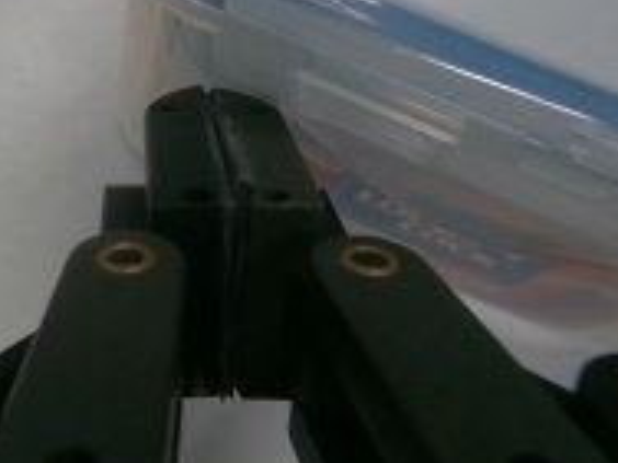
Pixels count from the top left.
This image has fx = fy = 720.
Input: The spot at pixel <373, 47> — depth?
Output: 4.0 inches
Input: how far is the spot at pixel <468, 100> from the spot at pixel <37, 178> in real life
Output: 3.0 inches
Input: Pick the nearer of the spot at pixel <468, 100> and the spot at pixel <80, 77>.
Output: the spot at pixel <468, 100>
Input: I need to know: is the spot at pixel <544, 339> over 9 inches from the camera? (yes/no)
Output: no
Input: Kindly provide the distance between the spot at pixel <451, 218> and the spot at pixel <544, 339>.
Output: 1.4 inches
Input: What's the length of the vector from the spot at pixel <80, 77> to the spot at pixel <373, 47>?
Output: 2.6 inches
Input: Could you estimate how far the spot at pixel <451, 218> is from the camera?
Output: 5.1 inches
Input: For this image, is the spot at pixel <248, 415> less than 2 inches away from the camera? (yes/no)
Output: no
